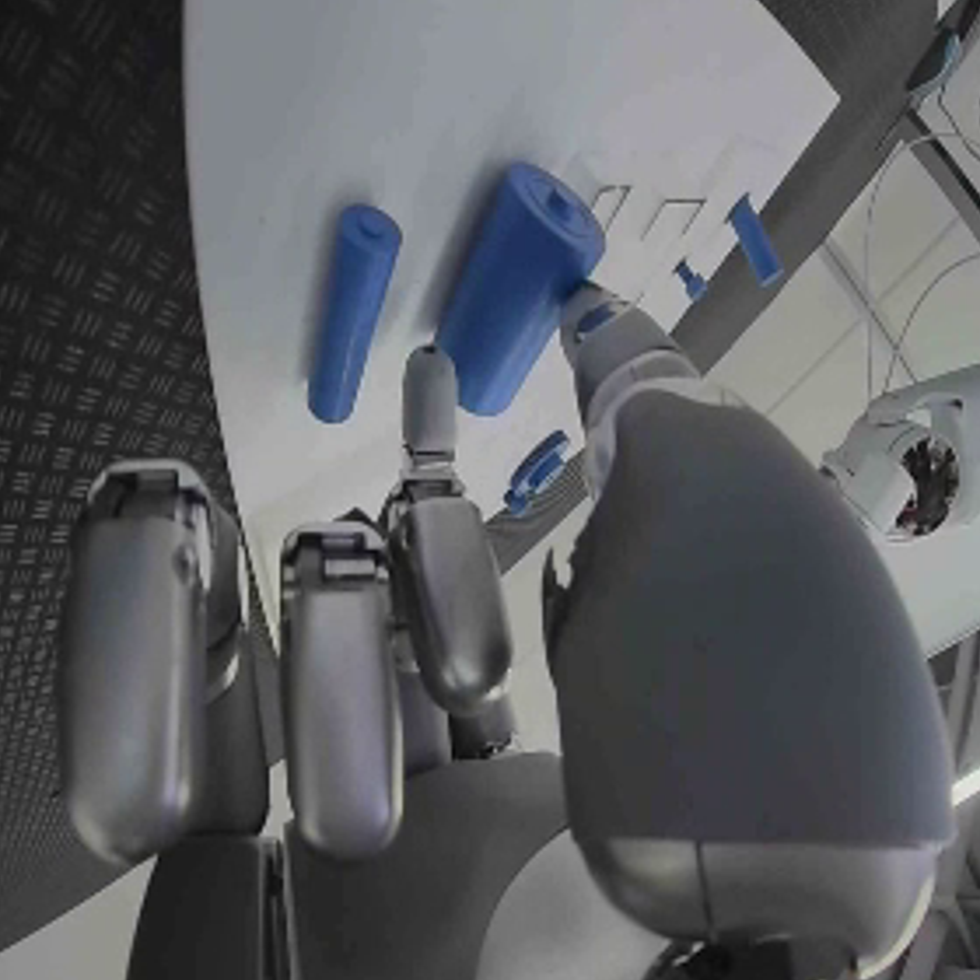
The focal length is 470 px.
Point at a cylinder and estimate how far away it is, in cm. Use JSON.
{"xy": [365, 243], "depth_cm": 8.8}
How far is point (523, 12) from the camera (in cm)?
8.3
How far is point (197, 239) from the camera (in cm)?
7.1
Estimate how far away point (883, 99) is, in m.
0.39
